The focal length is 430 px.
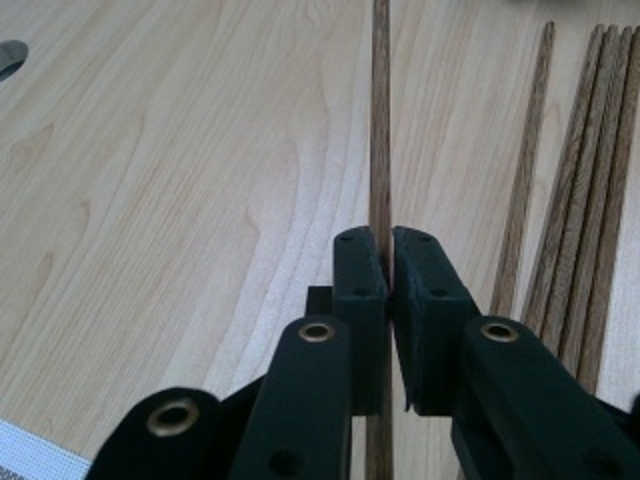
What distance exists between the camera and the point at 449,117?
8.63 inches

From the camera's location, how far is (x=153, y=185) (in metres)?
0.237

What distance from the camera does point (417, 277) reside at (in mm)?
82

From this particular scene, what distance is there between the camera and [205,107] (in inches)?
10.16

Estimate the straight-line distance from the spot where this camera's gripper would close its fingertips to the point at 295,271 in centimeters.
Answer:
8.9

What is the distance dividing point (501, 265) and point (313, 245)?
0.083 metres

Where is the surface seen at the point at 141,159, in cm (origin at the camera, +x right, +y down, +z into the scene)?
(-10.1, -4.6, 24.8)

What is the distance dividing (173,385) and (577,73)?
9.65 inches

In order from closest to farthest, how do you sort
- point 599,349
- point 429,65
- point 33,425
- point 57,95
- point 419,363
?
point 419,363, point 599,349, point 33,425, point 429,65, point 57,95

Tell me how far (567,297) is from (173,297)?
169 millimetres

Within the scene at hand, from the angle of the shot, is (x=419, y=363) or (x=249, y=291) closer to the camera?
(x=419, y=363)

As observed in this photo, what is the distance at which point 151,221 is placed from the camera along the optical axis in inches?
8.91

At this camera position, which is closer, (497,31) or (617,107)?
(617,107)

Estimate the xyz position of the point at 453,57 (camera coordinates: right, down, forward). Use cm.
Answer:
(7.4, -10.2, 23.8)

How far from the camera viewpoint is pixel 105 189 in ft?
0.797

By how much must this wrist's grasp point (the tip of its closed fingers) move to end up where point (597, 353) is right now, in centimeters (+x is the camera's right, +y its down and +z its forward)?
(8.7, 3.5, 4.3)

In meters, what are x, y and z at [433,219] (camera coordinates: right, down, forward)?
(0.051, -0.010, 0.195)

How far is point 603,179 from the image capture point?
0.599 ft

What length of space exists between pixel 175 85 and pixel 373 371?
0.816 feet

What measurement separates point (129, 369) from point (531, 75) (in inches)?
9.54

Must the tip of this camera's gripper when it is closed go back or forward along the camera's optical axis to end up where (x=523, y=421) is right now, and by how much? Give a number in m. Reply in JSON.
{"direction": "back", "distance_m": 0.060}

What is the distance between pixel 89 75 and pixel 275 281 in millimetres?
211

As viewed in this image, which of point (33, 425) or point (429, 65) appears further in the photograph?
point (429, 65)

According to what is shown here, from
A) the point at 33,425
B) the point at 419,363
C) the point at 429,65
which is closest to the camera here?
the point at 419,363

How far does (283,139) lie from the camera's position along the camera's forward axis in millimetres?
234

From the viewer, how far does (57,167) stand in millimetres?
258

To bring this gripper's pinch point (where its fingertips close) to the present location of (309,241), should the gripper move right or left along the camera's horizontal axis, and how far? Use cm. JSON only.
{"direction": "left", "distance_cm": 2.0}
